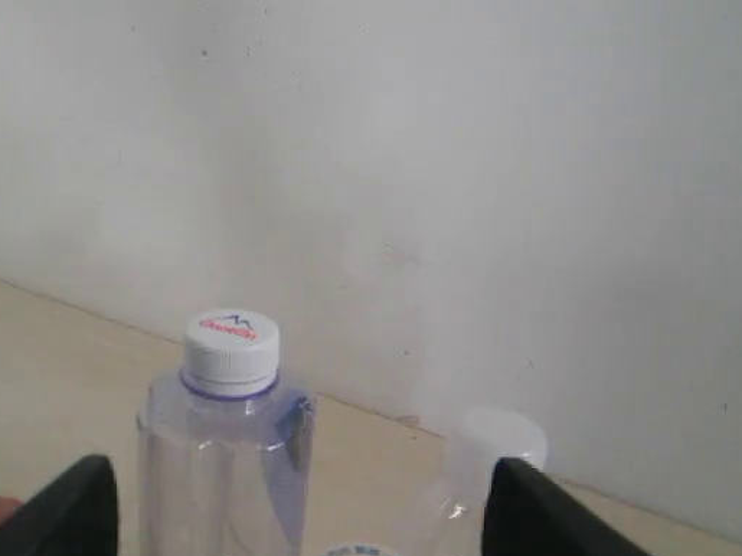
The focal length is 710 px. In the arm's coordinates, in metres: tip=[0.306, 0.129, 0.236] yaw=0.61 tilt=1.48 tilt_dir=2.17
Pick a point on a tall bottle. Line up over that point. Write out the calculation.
Tall bottle: at (224, 491)
Where the gripper would land: below the picture
Offset right in the picture ≈ -0.022 m
Offset up in the picture ≈ 0.097 m
Picture right, in the arm's axes = (cos(yaw), sin(yaw)) = (cos(0.61), sin(0.61)) = (0.820, 0.573)
Picture up, in the arm's axes = (-sin(yaw), cos(yaw)) = (-0.573, 0.820)
Move = offset right × picture right + offset up × picture up = -0.022 × (0.820, 0.573) + 0.097 × (-0.573, 0.820) = (-0.074, 0.067) m
New position = tip + move = (0.306, 0.129) + (-0.074, 0.067) = (0.232, 0.196) m
Length of the move = √((-0.074)² + 0.067²) = 0.100 m
Lined up to begin with (within 0.02 m)? 0.100 ≥ 0.02, so no
